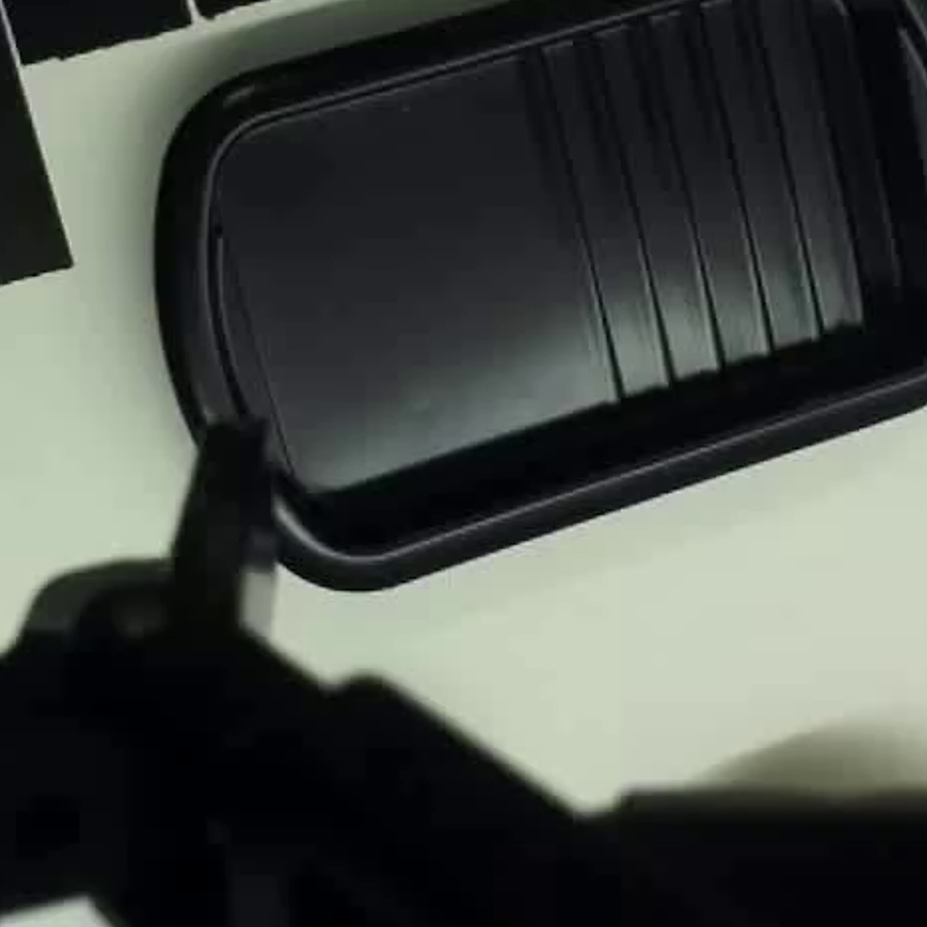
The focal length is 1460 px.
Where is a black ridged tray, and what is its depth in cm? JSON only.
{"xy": [573, 247], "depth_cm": 45.0}
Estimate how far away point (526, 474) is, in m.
0.450
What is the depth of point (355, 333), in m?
0.440
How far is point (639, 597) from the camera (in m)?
0.475
